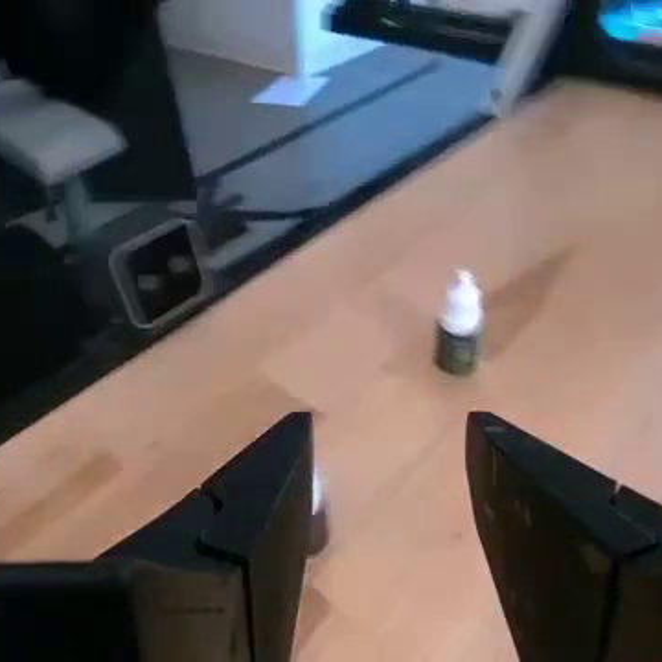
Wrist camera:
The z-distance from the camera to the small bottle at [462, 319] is twenty-five centimetres.
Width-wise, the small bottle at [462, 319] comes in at two centimetres.
